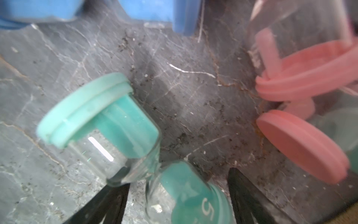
Relative to the gripper's fingertips, the pink hourglass located at <302, 81> is positioned 6 centimetres to the right, 7 centimetres up and 0 centimetres back.
